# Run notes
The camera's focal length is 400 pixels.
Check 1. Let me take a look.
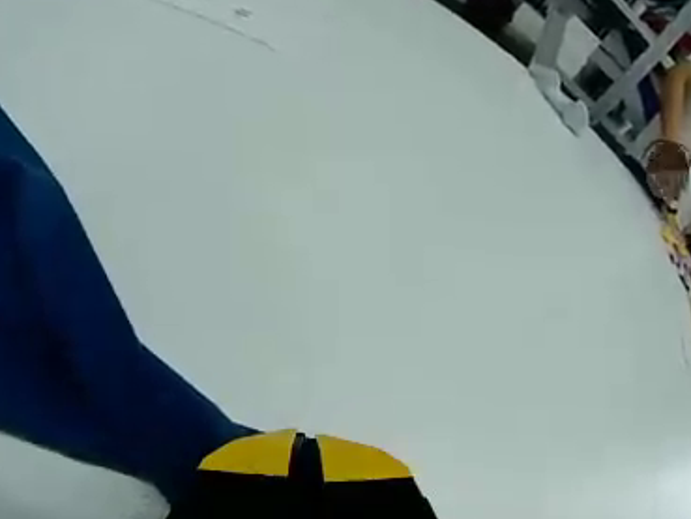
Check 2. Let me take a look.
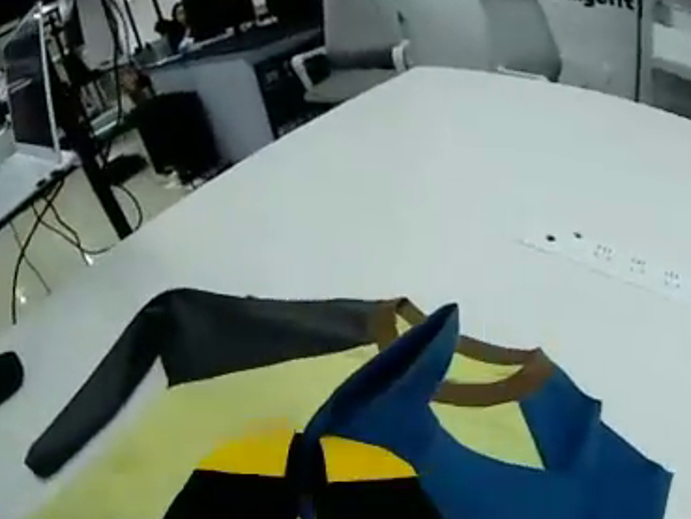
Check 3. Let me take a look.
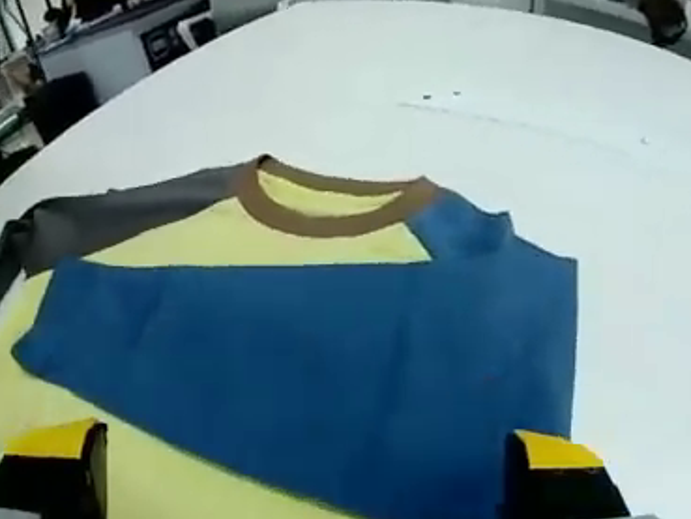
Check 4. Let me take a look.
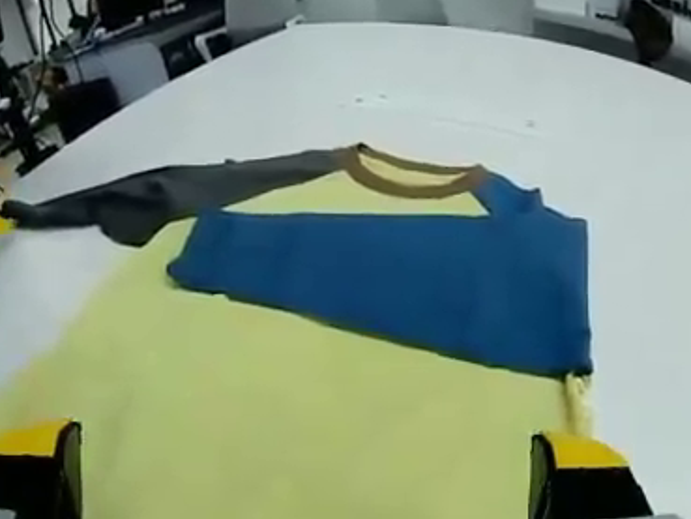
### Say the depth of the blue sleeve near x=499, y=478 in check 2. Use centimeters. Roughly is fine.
21 cm

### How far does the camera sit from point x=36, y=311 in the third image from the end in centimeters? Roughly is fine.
40 cm

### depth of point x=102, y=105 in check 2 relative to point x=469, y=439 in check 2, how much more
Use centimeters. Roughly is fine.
354 cm

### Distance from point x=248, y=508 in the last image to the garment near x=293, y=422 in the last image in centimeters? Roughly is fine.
5 cm

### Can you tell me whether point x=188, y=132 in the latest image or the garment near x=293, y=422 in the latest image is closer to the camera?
the garment near x=293, y=422 in the latest image

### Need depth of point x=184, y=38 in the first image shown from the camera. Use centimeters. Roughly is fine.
22 cm

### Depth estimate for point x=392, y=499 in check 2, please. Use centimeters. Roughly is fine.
8 cm

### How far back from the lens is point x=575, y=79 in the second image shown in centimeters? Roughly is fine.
193 cm

